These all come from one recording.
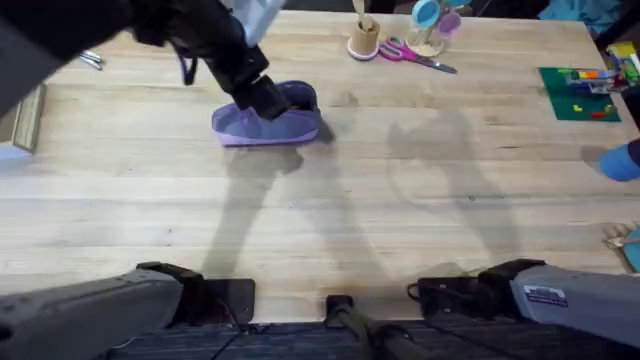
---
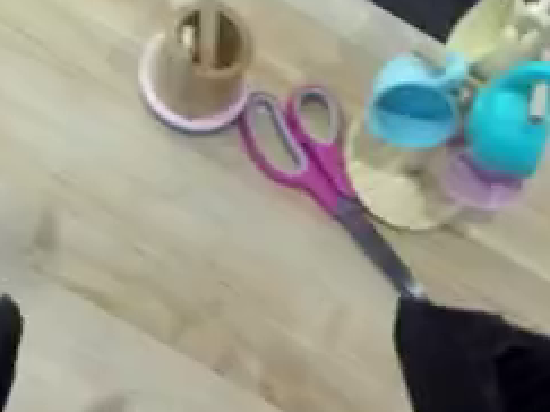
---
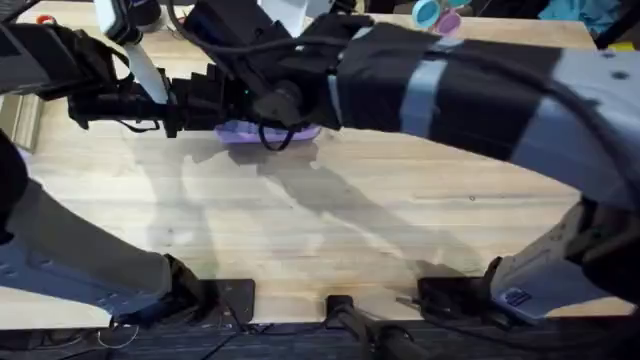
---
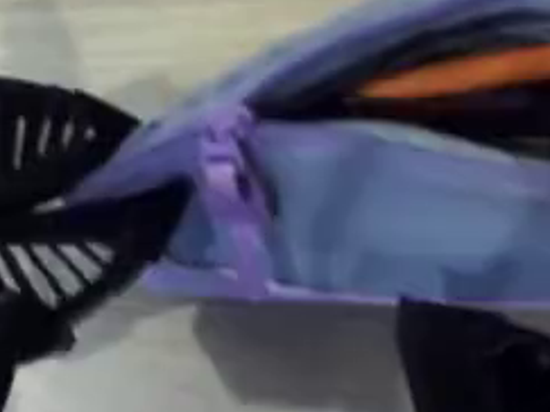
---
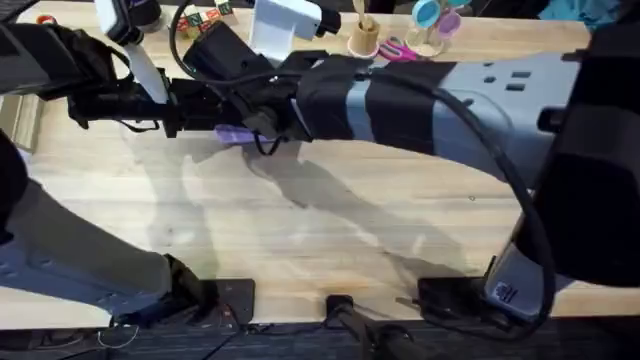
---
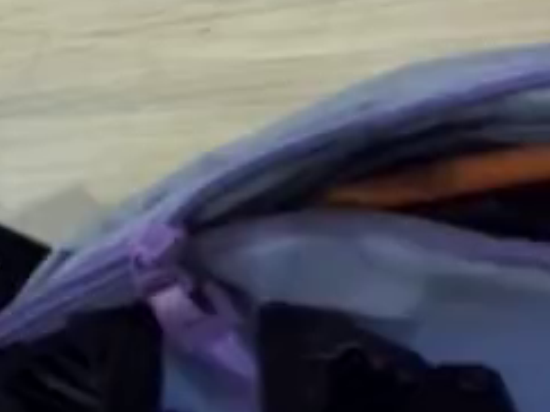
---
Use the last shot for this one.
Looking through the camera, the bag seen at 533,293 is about 19.2 cm away.
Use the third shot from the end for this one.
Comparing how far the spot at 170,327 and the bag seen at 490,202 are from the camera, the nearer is the bag seen at 490,202.
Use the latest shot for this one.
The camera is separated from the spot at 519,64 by 18.0 cm.
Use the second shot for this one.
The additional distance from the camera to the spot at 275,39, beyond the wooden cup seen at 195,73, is 10.4 cm.
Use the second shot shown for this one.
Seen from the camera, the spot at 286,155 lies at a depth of 60.4 cm.
